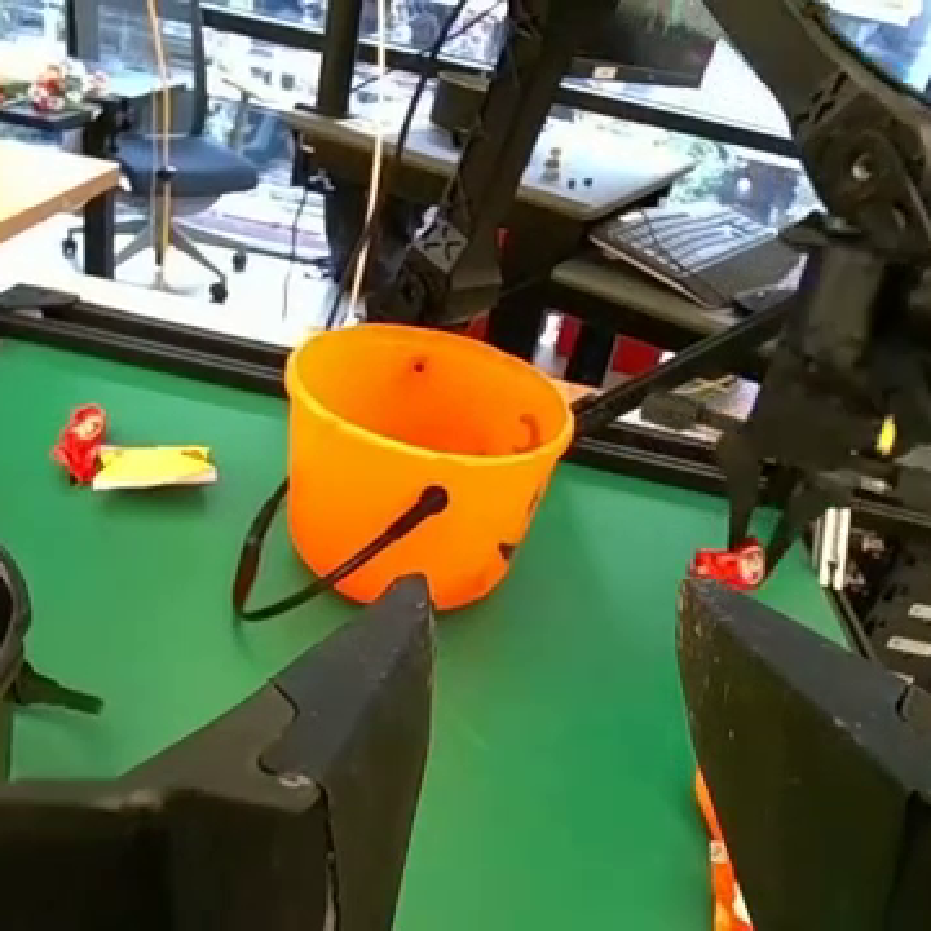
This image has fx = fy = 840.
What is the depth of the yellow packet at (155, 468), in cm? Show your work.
Real size ≈ 7.4 cm
Edges: (102, 468), (213, 468)
Size in the image = 213 − 102 = 111 px
Distance from the camera = focal length × real size / size in the image = 840 × 7.4 / 111 = 56.0 cm
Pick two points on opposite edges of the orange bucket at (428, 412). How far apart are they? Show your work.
Real size ≈ 15.5 cm
Edges: (290, 455), (548, 479)
Size in the image = √((548 − 290)² + (479 − 455)²) = 259 px
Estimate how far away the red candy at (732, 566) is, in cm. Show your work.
Real size ≈ 4.4 cm
Edges: (691, 566), (764, 566)
Size in the image = 764 − 691 = 73 px
Distance from the camera = focal length × real size / size in the image = 840 × 4.4 / 73 = 50.6 cm
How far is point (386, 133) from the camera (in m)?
1.094
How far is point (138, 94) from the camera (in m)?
2.059
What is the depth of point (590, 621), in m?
0.564
